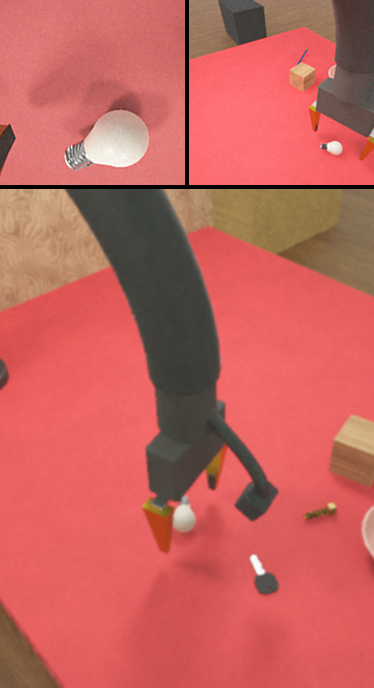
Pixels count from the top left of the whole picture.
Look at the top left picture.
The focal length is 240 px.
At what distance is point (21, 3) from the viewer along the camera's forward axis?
95mm

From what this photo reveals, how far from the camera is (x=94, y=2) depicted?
0.091 m

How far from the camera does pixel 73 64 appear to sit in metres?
0.108

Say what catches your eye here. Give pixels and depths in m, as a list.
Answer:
- bulb [110, 142]: 0.100 m

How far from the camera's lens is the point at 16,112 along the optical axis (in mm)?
131

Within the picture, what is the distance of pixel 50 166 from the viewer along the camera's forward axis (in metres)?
0.155

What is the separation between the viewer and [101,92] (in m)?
0.115
